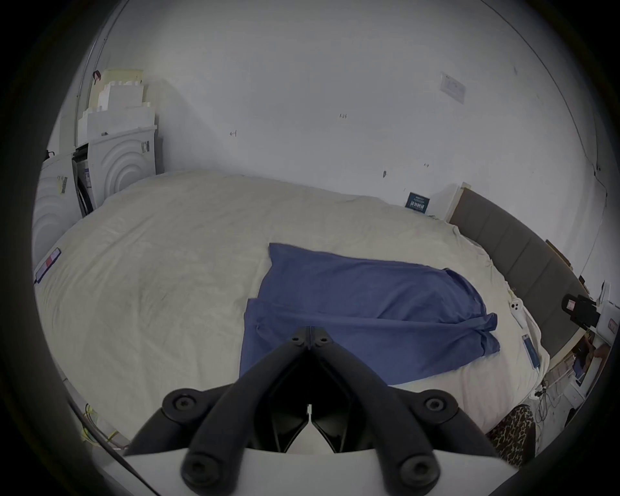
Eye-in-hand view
Input: Depth estimate for the spot at (x=298, y=242), please.
Output: The spot at (x=298, y=242) sits 50 centimetres from the camera.
Input: How far into the scene is the spot at (x=363, y=211), counting from the camera?
Output: The picture puts the spot at (x=363, y=211) at a depth of 83 centimetres.
Input: The spot at (x=205, y=148) is how far from the camera?
Output: The z-distance from the camera to the spot at (x=205, y=148) is 97 centimetres.
Input: Relative to the camera, is the spot at (x=315, y=142) nearer than the spot at (x=354, y=280)? (yes/no)
Output: no
Input: Please determine how far apart the spot at (x=363, y=211) and the spot at (x=205, y=148) are.
Output: The distance of the spot at (x=363, y=211) from the spot at (x=205, y=148) is about 108 centimetres.
Input: Depth-wise, which is further back, the spot at (x=282, y=111) or the spot at (x=368, y=197)?
Output: Of the spot at (x=282, y=111) and the spot at (x=368, y=197), the more remote from the camera is the spot at (x=368, y=197).
Input: How far is the spot at (x=282, y=111) to the spot at (x=368, y=197)?
Output: The straight-line distance between the spot at (x=282, y=111) and the spot at (x=368, y=197) is 74 centimetres.
